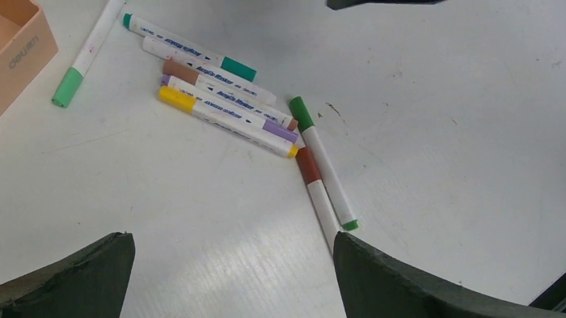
Input: Looking at the image, does the green-capped marker @ <297, 107> sit to the right of the end effector?
Output: Yes
Input: Along the approach vector, what's the offset from the TCP to the white marker @ <155, 48>? Give it in inches.
Output: 8.0 inches
Input: quick check: the white marker @ <155, 48> left or right of the tool tip
Output: Left
